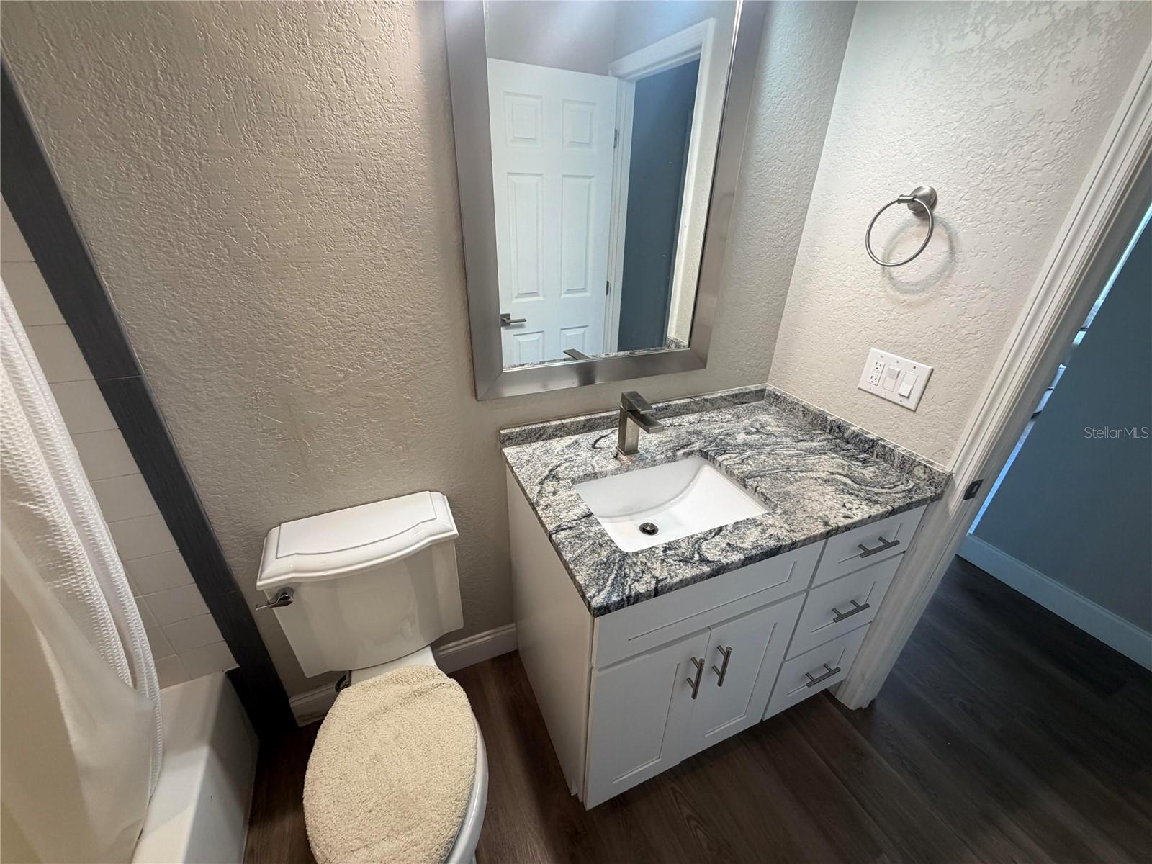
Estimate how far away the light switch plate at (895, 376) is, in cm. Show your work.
Edges: (863, 368), (924, 390)
Actual size ≈ 17.6 cm
Size in the image = √((924 − 863)² + (390 − 368)²) = 65 px
Focal length ≈ 470 px
Depth = focal length × actual size / size in the image = 470 × 17.6 / 65 = 127.3 cm
